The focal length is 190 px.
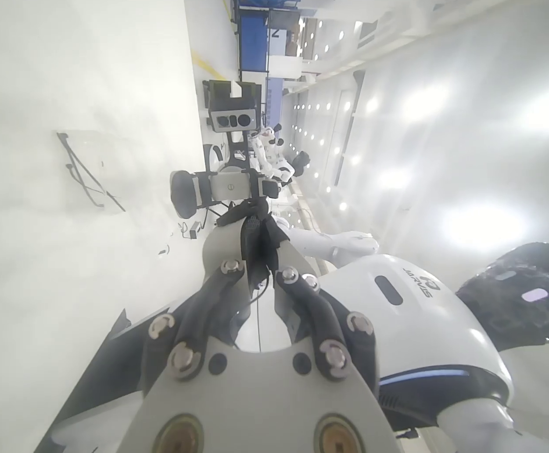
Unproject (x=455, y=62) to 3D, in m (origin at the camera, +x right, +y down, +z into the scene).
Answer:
(3.151, -2.871, 3.548)

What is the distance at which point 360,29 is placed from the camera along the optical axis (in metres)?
4.760

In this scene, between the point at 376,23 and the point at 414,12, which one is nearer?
the point at 414,12

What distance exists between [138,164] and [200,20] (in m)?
3.507

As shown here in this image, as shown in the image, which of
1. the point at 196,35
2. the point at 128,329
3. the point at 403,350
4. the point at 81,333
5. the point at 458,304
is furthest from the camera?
the point at 196,35

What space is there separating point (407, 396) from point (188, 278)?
2.434 m

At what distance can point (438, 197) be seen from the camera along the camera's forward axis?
12.867 feet

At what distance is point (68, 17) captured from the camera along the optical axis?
20.7 cm

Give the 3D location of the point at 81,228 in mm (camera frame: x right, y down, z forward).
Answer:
(-242, 2, 232)

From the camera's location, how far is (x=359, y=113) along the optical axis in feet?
17.527

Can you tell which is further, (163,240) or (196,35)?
(196,35)

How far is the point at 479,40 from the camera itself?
10.715 feet

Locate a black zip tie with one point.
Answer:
(246,212)

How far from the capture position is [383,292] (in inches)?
15.87

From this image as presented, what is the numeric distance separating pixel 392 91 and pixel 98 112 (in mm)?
5948

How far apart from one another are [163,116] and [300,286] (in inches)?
20.23

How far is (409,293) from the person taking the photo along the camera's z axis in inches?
14.86

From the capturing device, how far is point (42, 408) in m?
0.192
